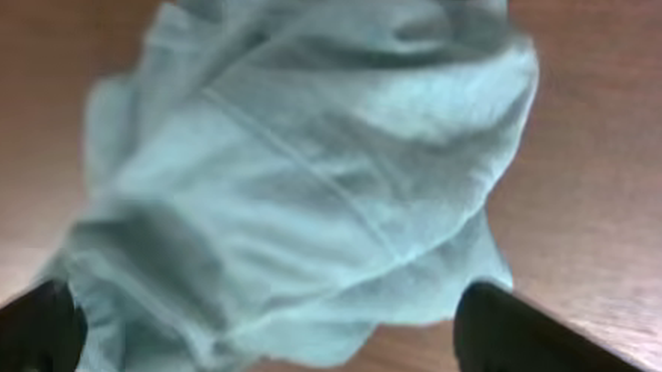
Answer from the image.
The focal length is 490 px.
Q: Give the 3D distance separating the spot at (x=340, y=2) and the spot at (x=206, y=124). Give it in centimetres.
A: ~6.2 cm
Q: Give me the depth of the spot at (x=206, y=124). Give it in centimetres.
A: ~14.6 cm
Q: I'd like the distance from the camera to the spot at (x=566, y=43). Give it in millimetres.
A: ~212 mm
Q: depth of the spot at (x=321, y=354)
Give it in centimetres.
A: ~18.0 cm
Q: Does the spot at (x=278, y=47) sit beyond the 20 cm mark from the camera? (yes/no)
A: No
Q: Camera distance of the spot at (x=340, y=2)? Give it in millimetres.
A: ~165 mm
